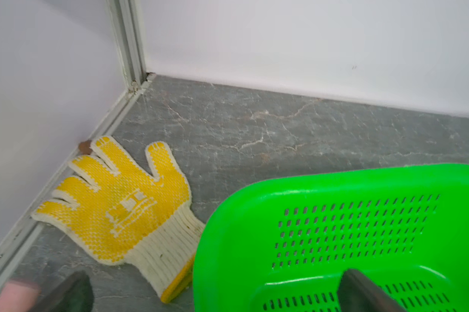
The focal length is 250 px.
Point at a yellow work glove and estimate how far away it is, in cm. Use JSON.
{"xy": [119, 208], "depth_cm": 28.0}
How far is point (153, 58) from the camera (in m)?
0.528
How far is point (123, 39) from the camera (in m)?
0.478
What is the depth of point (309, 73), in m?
0.469
